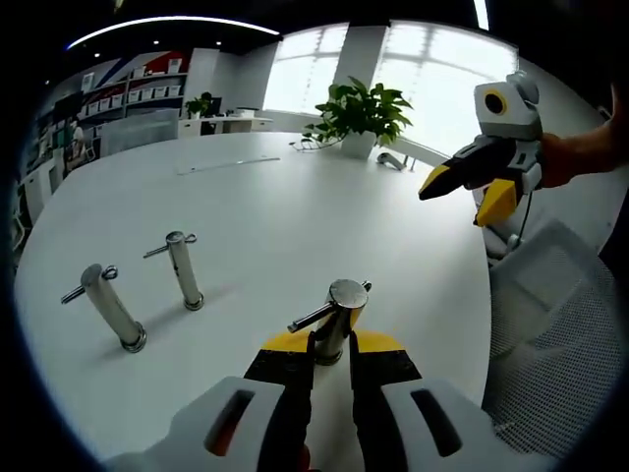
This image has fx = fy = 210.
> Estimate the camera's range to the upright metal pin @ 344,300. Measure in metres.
Approximately 0.099 metres.
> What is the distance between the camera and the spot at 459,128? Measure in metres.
Maybe 1.725 metres.
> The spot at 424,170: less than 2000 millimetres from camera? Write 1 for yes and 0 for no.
1
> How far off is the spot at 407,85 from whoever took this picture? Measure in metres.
Around 1.878 metres.
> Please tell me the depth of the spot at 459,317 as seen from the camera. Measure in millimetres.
Roughly 182 millimetres.
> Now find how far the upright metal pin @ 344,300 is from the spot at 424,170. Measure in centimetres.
That's roughly 128.9 centimetres.
